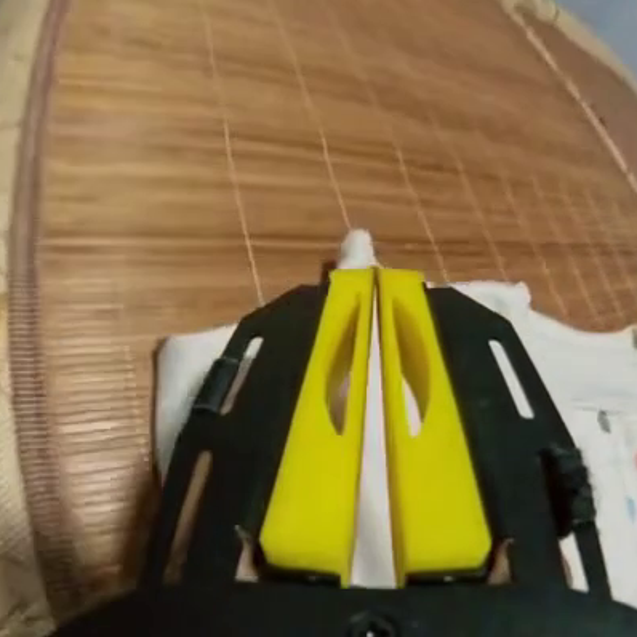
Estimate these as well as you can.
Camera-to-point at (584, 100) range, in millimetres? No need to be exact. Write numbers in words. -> eight hundred seven millimetres
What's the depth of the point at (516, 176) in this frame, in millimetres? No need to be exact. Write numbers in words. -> four hundred seventy-nine millimetres
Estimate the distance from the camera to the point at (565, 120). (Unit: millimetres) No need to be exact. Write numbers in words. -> six hundred sixty-three millimetres
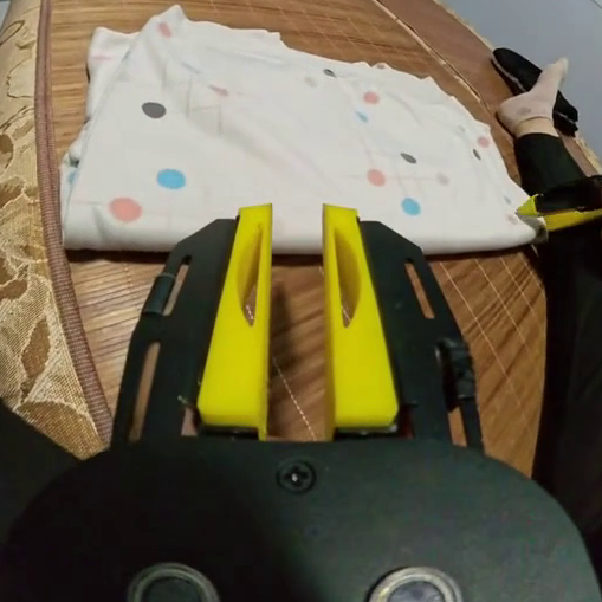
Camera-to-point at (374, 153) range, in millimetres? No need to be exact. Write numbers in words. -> three hundred fifty-seven millimetres
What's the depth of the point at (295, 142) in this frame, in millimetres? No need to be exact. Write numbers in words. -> three hundred three millimetres
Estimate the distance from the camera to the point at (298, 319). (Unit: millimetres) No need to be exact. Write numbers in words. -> two hundred eighty-one millimetres
